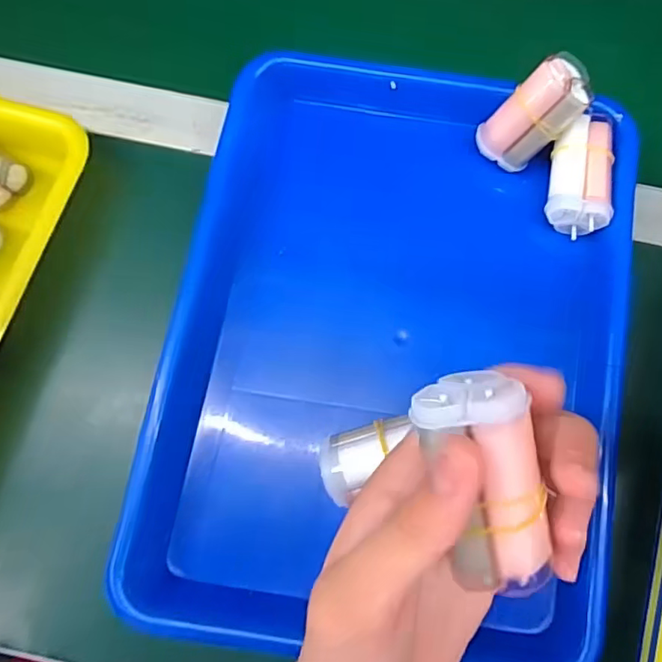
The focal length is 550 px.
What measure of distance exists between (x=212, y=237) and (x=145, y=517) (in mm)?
154

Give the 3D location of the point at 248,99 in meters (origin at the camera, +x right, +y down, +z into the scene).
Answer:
(-0.045, -0.141, 0.349)

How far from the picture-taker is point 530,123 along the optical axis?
295 millimetres

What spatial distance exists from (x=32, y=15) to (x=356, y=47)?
17.59 inches

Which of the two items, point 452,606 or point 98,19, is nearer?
point 452,606

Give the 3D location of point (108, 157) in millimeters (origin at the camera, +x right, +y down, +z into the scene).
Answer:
(-139, -115, 398)

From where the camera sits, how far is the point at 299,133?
1.153ft

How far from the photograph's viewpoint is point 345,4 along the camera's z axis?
70.4 centimetres

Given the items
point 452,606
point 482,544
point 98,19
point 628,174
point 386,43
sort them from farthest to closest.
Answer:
point 98,19 > point 386,43 > point 628,174 > point 452,606 > point 482,544

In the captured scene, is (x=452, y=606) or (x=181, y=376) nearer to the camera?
(x=452, y=606)

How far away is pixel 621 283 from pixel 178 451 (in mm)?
265

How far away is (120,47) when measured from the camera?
0.828 m

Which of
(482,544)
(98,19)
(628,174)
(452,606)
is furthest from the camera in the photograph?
(98,19)

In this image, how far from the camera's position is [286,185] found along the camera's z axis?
0.351m

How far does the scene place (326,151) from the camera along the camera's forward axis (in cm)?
35.3

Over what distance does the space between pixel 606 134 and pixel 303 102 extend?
0.186m

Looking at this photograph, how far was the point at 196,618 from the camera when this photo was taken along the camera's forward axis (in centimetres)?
32.6

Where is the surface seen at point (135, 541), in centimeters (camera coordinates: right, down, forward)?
(-9.4, 10.7, 30.9)

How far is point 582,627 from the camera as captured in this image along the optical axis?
0.257 m

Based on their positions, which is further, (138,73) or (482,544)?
(138,73)

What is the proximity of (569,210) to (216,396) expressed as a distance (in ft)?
0.754

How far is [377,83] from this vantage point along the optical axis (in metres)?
0.344

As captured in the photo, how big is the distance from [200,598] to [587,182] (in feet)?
1.051
